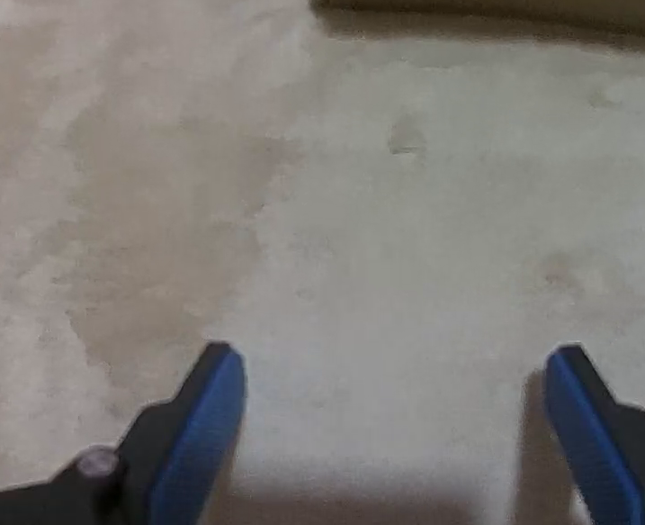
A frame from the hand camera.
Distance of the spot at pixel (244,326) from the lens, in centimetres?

12.8 cm

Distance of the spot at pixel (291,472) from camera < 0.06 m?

No

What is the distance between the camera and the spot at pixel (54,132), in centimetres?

14.4 cm

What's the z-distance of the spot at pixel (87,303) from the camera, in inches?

5.0 in

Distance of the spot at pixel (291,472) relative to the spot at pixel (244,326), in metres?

0.035 m

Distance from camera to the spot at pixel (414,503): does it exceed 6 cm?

Yes

